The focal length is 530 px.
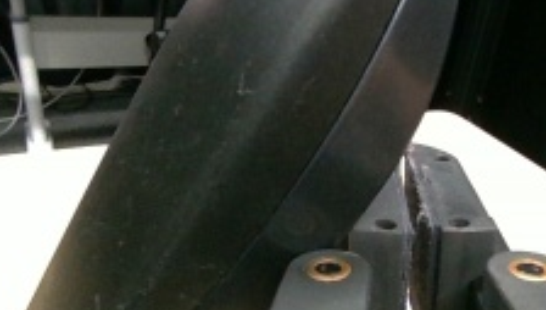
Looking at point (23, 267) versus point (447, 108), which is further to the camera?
point (447, 108)

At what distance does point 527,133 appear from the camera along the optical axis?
1.30 meters

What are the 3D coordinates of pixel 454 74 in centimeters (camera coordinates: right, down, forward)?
(50.0, -22.3, 141.3)

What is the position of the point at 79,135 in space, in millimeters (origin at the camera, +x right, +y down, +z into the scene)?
(-607, -58, 1829)

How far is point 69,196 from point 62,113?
63.73 inches

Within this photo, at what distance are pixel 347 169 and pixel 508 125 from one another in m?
1.42

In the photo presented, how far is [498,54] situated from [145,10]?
1.23 m

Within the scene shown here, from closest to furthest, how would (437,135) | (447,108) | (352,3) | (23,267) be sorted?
(352,3) → (23,267) → (437,135) → (447,108)

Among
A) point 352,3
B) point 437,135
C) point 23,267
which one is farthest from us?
point 437,135

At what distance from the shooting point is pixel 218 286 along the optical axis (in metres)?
0.08

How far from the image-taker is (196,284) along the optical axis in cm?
8.4

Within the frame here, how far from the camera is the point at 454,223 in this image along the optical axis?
8.2 centimetres

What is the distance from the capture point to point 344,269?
7.6 cm

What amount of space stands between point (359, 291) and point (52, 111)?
6.661ft

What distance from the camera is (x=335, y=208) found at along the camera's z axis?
0.08 meters

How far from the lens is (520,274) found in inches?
2.76

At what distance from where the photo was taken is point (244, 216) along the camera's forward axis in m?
0.08

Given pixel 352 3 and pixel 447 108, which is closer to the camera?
pixel 352 3

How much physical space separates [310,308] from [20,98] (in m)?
1.99

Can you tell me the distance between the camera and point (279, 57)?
0.08 meters

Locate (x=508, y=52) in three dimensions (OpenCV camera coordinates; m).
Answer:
(0.615, -0.271, 1.323)

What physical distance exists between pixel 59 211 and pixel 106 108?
168.1 centimetres

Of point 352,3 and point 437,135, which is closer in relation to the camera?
point 352,3
